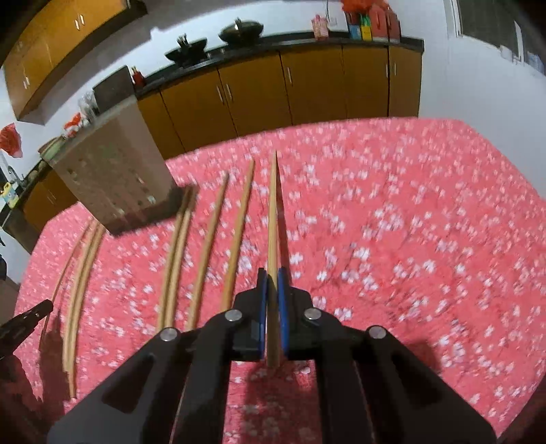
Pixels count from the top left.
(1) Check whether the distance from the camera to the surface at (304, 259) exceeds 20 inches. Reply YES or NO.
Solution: NO.
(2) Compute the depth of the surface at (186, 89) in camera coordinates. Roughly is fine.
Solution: ~40 inches.
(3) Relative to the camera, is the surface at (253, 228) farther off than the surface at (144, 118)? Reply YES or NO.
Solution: NO.
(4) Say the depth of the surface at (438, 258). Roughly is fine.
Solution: ~6 inches.
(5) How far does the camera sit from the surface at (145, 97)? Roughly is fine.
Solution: ~38 inches.
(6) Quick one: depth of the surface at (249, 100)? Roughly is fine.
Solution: ~45 inches.
